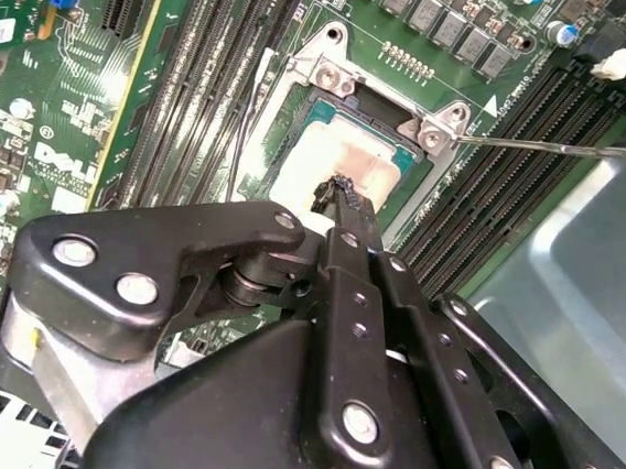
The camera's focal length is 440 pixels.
(1) Give the depth of the surface at (390,35) relative to the camera.
a: 49 millimetres b: 282 millimetres c: 88 millimetres d: 157 millimetres
Solution: d
(2) Give the depth of the surface at (142,221) relative to the camera.
a: 87 millimetres b: 42 millimetres c: 378 millimetres d: 181 millimetres
Solution: a
(3) Give the depth of the surface at (337,119) relative to the camera.
a: 104 millimetres b: 166 millimetres c: 266 millimetres d: 427 millimetres
Solution: b
(4) Give the depth of the surface at (558,305) relative to the camera.
a: 107 millimetres b: 170 millimetres c: 271 millimetres
Solution: b
